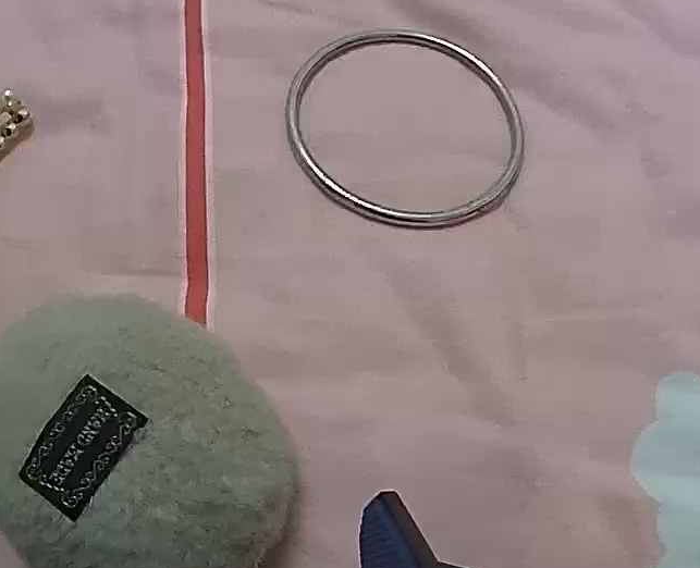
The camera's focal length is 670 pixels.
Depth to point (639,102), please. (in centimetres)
20.8 cm
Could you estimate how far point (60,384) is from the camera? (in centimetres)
12.1 cm
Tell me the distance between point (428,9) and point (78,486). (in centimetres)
18.6 cm
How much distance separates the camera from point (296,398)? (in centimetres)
16.3 cm
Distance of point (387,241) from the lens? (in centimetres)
18.2 cm
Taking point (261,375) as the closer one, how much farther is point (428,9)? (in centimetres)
5.2 cm
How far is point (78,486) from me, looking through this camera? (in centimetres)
11.3 cm
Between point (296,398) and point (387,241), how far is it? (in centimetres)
5.0 cm
